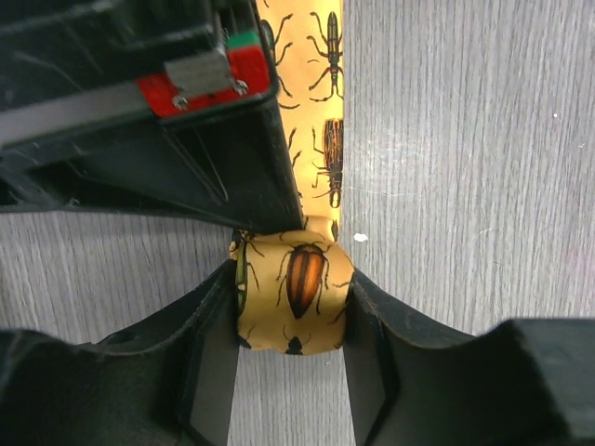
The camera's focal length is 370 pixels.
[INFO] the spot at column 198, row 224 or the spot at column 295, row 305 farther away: The spot at column 198, row 224.
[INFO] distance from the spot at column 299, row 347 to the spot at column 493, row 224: 10cm.
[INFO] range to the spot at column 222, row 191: 10cm.
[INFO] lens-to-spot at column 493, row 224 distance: 16cm.
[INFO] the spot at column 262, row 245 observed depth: 12cm.
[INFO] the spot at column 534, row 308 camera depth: 17cm.
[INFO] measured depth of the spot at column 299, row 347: 12cm.
